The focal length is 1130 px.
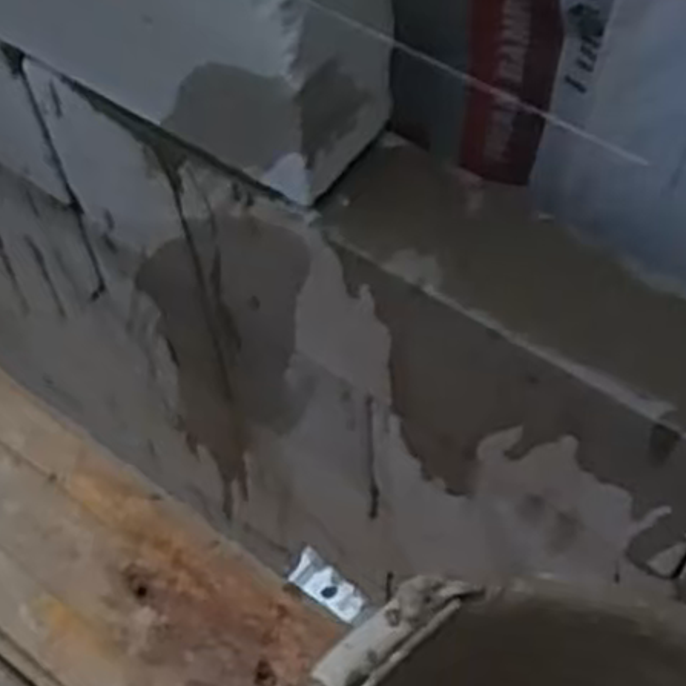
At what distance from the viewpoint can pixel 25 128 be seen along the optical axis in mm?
955

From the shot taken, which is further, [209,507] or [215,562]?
[209,507]

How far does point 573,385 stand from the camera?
725 millimetres

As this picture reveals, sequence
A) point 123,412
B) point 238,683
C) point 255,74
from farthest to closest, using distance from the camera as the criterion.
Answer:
point 123,412 → point 255,74 → point 238,683

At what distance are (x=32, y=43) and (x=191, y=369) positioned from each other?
1.411 ft

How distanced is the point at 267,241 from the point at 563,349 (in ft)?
0.770

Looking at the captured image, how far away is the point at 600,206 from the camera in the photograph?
32.82 inches

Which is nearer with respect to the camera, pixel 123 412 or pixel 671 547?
pixel 671 547

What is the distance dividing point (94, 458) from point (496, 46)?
44.8 cm

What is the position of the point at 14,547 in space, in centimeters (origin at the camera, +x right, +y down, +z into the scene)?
(-19.3, 12.0, 65.1)

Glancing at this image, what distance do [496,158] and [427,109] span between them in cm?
7.3

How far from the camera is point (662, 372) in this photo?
2.306 feet

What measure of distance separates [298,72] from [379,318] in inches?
8.50

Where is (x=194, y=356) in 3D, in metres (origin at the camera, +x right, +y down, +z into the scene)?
(-0.153, 0.014, 1.147)

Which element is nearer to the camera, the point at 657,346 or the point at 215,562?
the point at 215,562

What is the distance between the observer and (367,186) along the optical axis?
0.780m

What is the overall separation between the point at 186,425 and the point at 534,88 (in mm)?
613

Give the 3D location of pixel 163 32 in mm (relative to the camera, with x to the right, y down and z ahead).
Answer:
(-113, -195, 705)

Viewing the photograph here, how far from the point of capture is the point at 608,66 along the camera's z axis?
2.511ft

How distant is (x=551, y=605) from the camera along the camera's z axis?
18.41 inches

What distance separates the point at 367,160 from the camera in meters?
0.792

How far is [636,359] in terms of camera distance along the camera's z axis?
2.321 ft

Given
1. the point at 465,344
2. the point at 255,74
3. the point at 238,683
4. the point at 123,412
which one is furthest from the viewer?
the point at 123,412
